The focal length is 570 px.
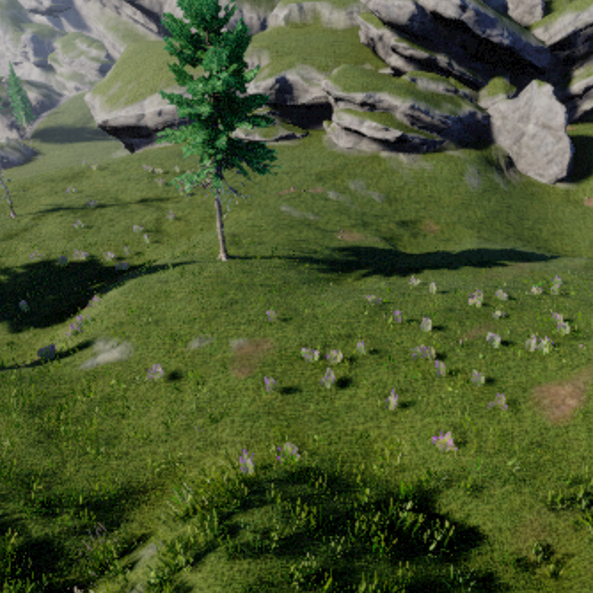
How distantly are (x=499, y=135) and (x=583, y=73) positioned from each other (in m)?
12.2

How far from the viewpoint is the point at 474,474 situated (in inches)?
607

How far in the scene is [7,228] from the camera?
38571 millimetres

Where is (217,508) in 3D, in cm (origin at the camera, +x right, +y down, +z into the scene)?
(-176, 513, 1476)

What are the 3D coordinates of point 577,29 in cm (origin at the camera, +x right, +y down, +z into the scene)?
(2767, -2638, 5059)

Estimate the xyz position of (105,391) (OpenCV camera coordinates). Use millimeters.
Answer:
(-6214, 3145, 21015)

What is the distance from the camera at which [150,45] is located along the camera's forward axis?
214ft

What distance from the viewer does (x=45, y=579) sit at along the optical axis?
47.0 ft

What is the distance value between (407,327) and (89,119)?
245 ft

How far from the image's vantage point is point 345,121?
49041 millimetres

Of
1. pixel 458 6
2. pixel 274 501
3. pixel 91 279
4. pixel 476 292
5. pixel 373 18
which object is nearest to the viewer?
pixel 274 501

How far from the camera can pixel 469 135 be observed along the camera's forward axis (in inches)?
2031

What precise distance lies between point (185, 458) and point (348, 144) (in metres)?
38.1

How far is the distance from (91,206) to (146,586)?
3192 centimetres

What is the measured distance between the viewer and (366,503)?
14981mm

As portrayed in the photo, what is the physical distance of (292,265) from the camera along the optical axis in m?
30.9

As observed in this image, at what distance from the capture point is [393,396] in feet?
59.8

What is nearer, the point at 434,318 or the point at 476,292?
the point at 434,318

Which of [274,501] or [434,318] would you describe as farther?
[434,318]

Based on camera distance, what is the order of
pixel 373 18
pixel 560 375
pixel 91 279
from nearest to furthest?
1. pixel 560 375
2. pixel 91 279
3. pixel 373 18

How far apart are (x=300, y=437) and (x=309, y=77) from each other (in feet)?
144

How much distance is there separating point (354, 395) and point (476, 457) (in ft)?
16.0

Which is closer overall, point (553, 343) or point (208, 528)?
point (208, 528)
